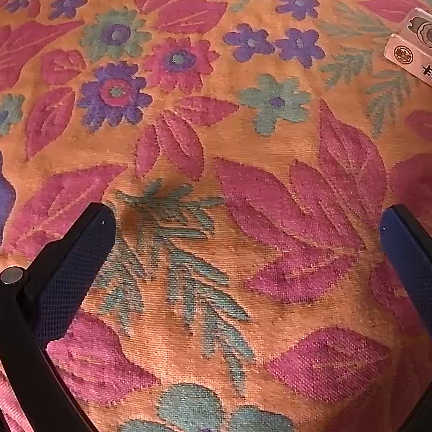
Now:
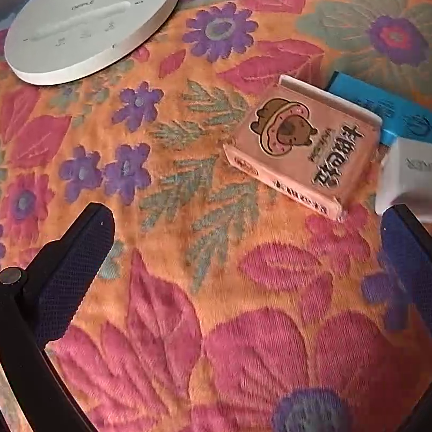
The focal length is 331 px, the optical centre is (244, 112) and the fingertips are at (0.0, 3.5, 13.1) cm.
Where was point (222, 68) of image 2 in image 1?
out of view
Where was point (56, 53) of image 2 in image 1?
out of view
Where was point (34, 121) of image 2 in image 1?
[181, 1]
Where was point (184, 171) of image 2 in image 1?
[349, 54]
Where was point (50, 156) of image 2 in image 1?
[208, 27]
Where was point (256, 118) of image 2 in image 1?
[410, 24]
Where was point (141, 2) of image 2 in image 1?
out of view
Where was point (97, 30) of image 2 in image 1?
out of view
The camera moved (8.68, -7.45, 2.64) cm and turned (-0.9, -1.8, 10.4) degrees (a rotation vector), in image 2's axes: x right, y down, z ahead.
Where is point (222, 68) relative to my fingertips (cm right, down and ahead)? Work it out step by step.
In image 1: out of view, so can't triangulate
Depth by eye ~ 18.8 cm
Right of the camera = (x - centre x) * depth / focal length = (222 - 244) * 18.8 / 331 = -1.2 cm
Down from the camera = (y - centre y) * depth / focal length = (68 - 112) * 18.8 / 331 = -2.5 cm
From the fingertips = (right, down, depth) - fingertips = (-1.2, -2.5, 18.8) - (0.0, 3.5, 13.1) = (-1.2, -6.0, 5.7) cm
If I closed now, would that point be between the fingertips? no
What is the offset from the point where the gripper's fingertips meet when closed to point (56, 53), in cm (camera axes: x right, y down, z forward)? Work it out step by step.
In image 1: out of view, so can't triangulate
Depth by eye ~ 19.7 cm
Right of the camera ~ -12.9 cm
Down from the camera ~ -4.0 cm
From the fingertips = (right, down, depth) - fingertips = (-12.9, -4.0, 19.7) - (0.0, 3.5, 13.1) = (-12.9, -7.5, 6.6) cm
If I closed now, would that point be between the fingertips? no
